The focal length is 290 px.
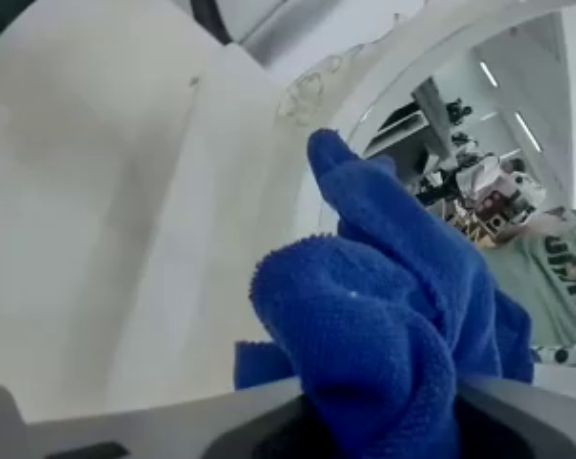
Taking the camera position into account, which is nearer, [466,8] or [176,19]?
[466,8]

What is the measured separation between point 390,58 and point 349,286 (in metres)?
0.339

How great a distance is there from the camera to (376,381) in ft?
0.214

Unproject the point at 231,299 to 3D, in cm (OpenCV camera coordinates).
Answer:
(-6.4, 7.7, 33.0)

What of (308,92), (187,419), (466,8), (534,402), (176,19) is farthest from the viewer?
(176,19)

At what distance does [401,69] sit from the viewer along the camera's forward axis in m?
0.315

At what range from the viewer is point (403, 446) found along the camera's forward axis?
0.201 ft

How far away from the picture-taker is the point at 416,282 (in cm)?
7.9

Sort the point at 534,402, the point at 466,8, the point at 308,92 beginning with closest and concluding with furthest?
1. the point at 534,402
2. the point at 466,8
3. the point at 308,92

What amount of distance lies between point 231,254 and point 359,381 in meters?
0.298

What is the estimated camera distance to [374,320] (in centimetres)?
6.9

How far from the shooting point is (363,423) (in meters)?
0.068

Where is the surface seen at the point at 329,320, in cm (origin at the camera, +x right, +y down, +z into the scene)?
(0.9, 2.3, 7.1)

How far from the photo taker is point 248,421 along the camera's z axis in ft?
0.235

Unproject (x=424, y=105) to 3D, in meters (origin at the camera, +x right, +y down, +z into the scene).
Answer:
(0.417, -0.412, 0.816)

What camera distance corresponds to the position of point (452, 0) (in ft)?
0.854

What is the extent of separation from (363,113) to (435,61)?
0.399ft

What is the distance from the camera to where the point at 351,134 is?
345mm

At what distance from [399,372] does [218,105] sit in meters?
0.435

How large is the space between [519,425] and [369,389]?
40mm

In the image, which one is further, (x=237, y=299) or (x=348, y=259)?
(x=237, y=299)

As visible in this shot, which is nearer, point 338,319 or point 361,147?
point 338,319
